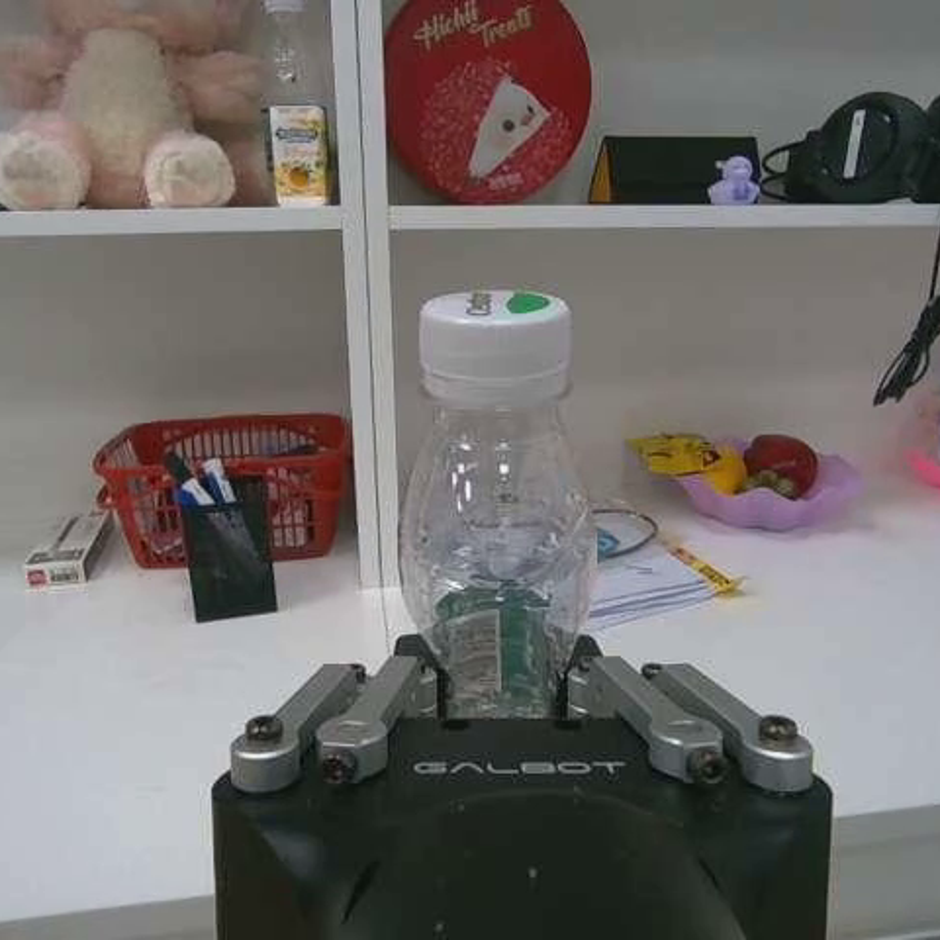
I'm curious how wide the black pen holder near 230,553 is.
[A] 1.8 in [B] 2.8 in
[B]
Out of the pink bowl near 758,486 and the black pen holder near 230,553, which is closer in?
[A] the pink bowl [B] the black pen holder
[B]
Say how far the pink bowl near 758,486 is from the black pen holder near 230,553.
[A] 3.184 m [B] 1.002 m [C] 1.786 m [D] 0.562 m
[D]
